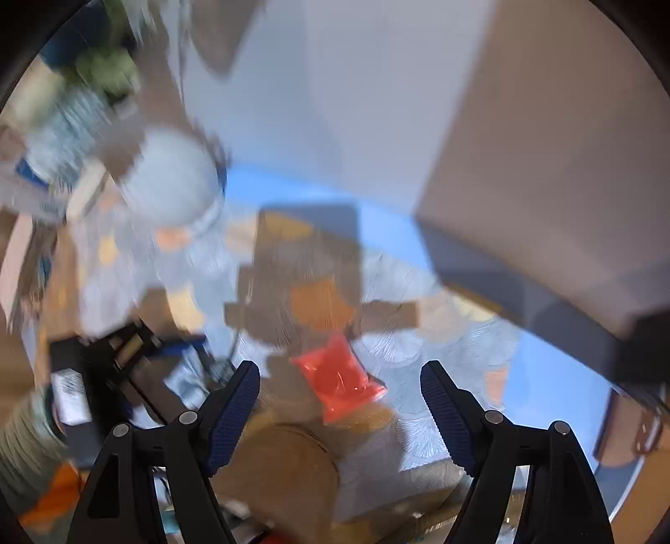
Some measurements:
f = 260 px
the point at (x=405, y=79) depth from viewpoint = 3.5in
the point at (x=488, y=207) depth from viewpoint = 6.1in
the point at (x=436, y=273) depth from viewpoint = 8.8in
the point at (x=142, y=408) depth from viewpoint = 8.7in
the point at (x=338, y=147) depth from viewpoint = 6.7in
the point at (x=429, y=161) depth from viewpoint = 5.7in
